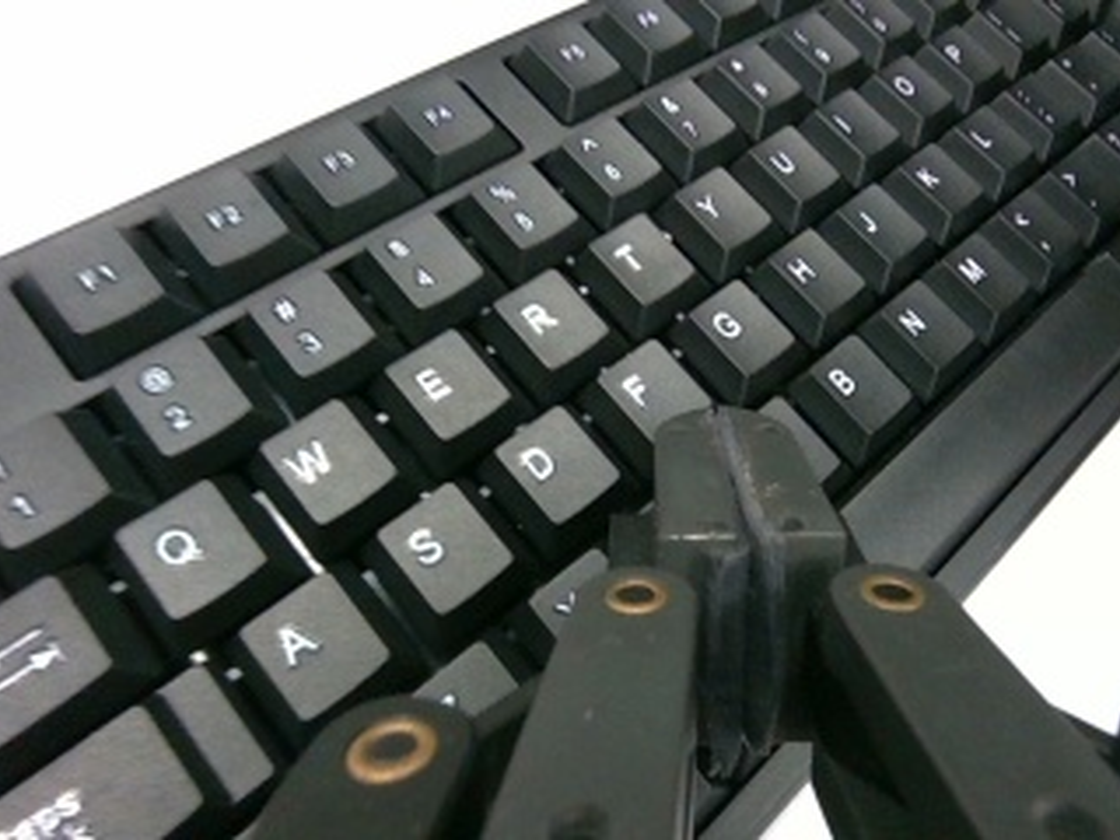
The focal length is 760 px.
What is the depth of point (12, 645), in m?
0.086
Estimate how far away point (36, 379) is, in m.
0.101
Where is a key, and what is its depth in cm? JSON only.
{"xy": [43, 666], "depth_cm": 8.5}
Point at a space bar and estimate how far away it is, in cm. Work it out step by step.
Location: (950, 474)
Endpoints: (967, 388), (1036, 457)
Apparent size = √((1036 - 967)² + (457 - 388)²) = 98 px
Actual size ≈ 1.6 cm
Depth = focal length × actual size / apparent size = 760 × 1.6 / 98 = 12.4 cm
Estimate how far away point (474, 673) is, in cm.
9.4
